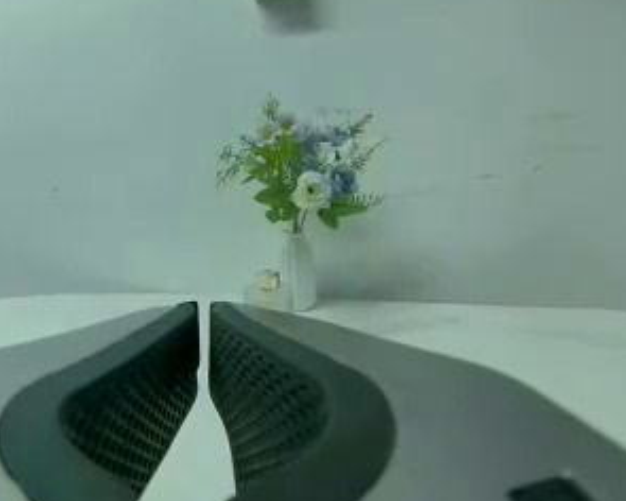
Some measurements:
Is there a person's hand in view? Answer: No, there's no hand in view.
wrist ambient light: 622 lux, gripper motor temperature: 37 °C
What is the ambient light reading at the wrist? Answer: The wrist ambient light reading is 622 lux.
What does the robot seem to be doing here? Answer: Approaching items on a white table
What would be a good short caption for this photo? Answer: Gripper facing a vase of flowers
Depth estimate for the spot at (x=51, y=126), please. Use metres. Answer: Around 0.502m.
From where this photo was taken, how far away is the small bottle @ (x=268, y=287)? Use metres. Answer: The small bottle @ (x=268, y=287) sits about 0.446m away.
